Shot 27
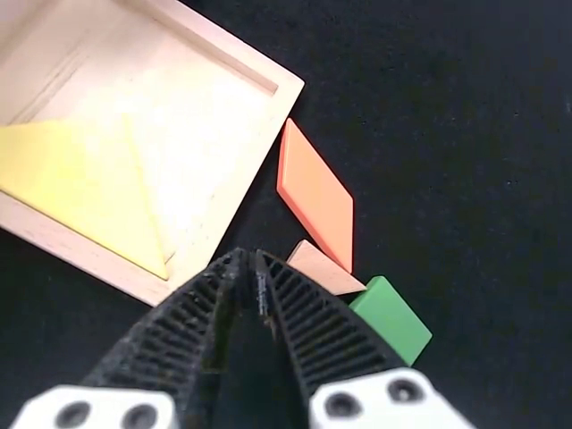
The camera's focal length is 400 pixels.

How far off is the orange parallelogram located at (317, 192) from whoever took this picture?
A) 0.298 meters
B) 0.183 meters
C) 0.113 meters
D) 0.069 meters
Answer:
B)
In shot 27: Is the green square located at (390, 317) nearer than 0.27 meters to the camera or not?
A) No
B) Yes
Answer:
B)
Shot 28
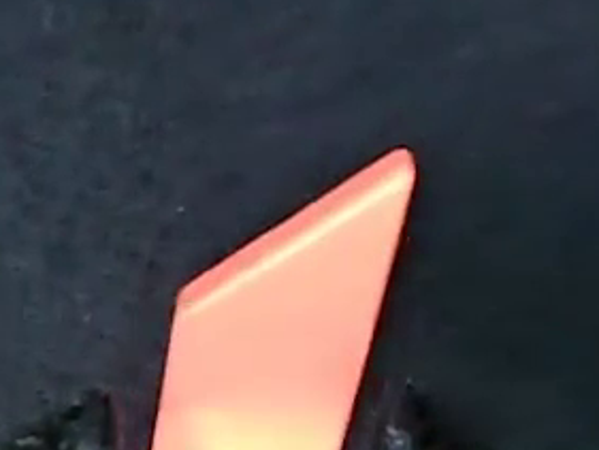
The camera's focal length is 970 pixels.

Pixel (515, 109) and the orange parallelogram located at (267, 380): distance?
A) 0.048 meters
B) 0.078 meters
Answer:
A)
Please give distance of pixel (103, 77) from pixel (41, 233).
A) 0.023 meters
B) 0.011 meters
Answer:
A)
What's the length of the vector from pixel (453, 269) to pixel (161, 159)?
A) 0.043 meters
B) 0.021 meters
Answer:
A)
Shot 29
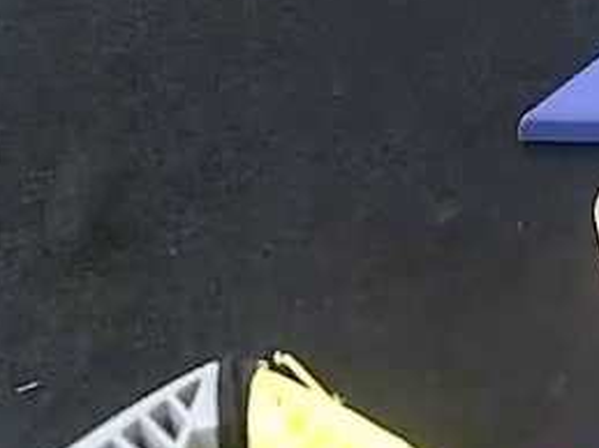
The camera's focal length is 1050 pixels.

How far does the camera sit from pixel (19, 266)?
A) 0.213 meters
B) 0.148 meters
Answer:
A)
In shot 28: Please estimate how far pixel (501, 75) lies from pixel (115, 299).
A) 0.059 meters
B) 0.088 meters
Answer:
A)
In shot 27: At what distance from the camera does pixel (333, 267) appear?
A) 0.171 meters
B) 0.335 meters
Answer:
A)
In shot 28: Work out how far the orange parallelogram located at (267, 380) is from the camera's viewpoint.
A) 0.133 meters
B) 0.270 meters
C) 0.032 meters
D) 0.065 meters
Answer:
A)
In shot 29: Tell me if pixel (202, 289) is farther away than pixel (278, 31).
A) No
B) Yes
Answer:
A)
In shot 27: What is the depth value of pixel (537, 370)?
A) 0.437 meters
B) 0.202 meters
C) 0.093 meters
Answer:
B)
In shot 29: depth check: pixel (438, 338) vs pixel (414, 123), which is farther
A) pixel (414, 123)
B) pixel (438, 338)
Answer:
A)
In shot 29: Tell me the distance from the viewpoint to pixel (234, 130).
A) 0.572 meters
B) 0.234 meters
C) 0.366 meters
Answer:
B)
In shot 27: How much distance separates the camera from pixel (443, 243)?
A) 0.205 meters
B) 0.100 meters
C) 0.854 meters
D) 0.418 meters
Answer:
A)
